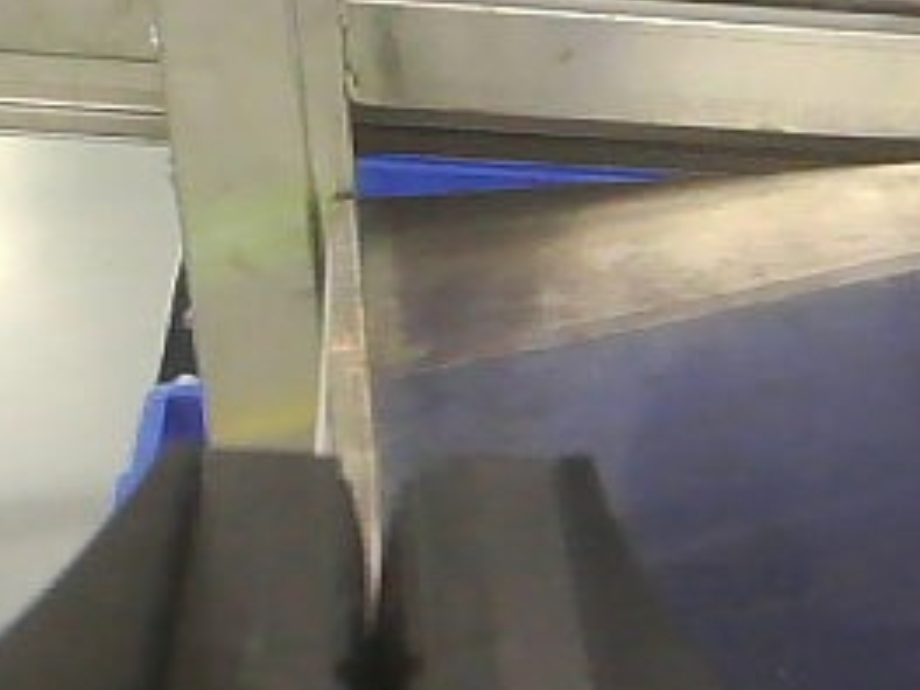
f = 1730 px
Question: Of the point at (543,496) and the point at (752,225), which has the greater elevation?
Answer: It's the point at (543,496).

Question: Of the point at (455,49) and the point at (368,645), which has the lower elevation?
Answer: It's the point at (455,49).

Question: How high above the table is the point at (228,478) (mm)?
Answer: It's 161 millimetres up.

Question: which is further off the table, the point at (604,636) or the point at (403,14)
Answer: It's the point at (604,636).

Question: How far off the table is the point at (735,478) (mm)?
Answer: It's 0 millimetres up.

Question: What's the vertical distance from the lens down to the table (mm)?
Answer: It's 216 millimetres up.

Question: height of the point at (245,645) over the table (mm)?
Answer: It's 162 millimetres up.

